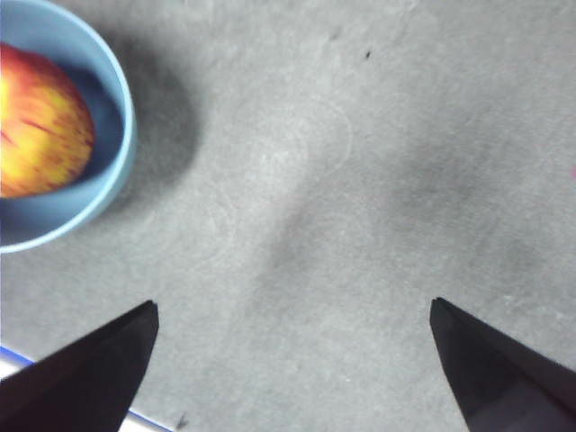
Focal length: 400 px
**Question:** Sweeping a ruler's edge bottom-to-top across the picture, which object does it meet first, the blue strip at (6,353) or the apple?
(A) the apple (B) the blue strip
**Answer:** (B)

**Question:** With the gripper at the image centre, which of its sides is less likely to bump the bowl at (37,26), left or right?
(A) right (B) left
**Answer:** (A)

**Question:** If this image were spun half a turn, would the gripper appear left of the apple?
(A) no (B) yes
**Answer:** (B)

